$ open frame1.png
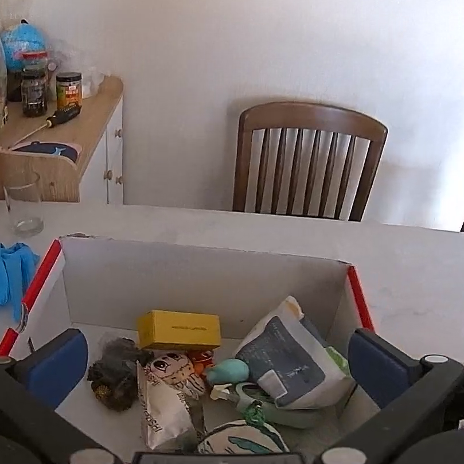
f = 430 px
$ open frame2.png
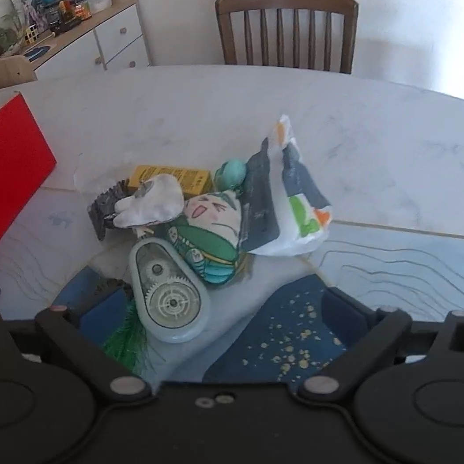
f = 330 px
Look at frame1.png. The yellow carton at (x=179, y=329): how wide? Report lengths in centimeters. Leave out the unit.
3.4
